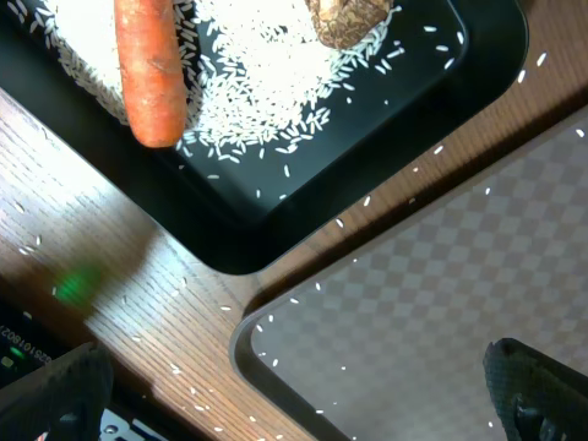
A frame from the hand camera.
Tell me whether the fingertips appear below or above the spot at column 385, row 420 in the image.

above

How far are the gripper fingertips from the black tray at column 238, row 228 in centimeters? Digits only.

15.4

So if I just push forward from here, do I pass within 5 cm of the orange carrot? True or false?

false

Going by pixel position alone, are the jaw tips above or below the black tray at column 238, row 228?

below

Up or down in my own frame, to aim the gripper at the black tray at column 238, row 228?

down

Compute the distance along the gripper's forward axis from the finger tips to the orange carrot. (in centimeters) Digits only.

11.7

